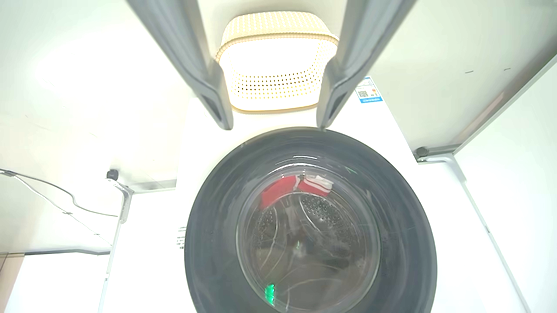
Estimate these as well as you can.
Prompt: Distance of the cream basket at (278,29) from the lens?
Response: 432mm.

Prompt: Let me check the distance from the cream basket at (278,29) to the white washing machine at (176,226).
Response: 472mm.

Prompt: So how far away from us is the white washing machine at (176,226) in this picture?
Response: 462mm.

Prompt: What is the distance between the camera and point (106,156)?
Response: 982mm.

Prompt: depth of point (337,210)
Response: 541mm.

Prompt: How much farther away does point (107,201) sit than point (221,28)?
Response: 913mm.

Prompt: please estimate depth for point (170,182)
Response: 1285mm.

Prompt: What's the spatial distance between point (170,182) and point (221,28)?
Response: 1041mm.

